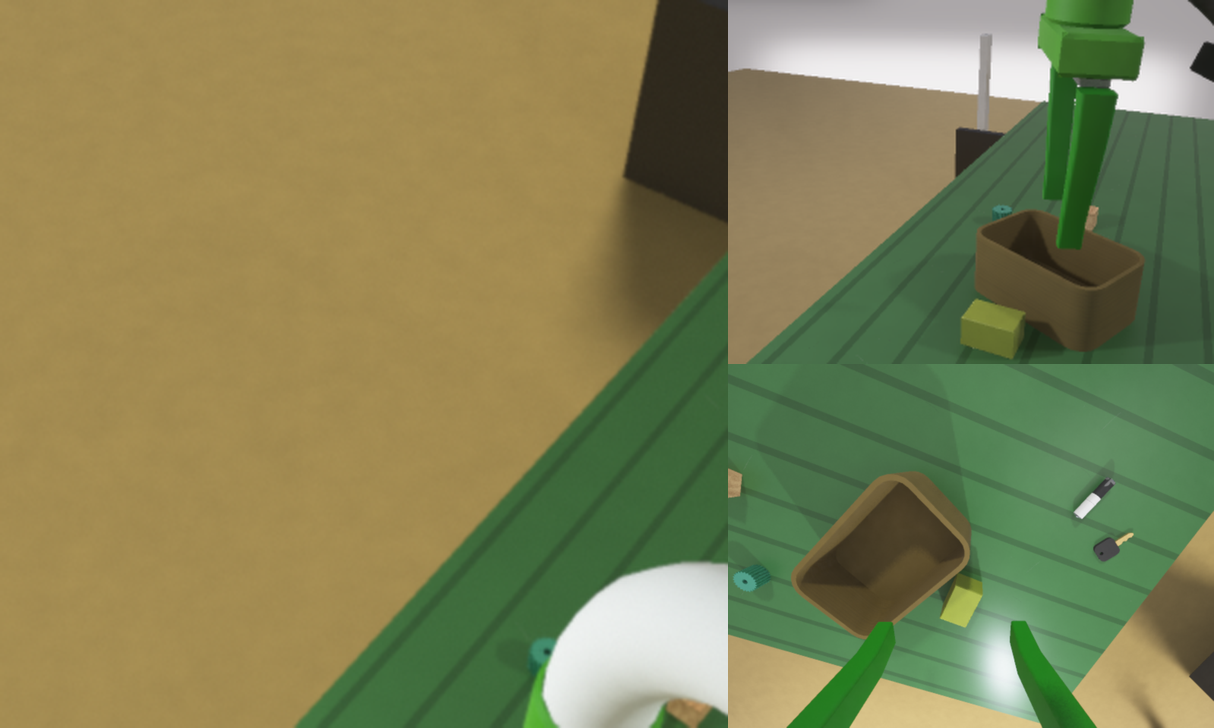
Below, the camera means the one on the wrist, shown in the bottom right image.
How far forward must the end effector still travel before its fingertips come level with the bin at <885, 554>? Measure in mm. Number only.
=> 121
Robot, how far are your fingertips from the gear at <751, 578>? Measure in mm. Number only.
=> 257
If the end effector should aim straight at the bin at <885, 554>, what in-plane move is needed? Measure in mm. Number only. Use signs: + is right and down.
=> [-83, -6]
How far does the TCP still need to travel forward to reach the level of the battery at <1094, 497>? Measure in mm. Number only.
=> 105
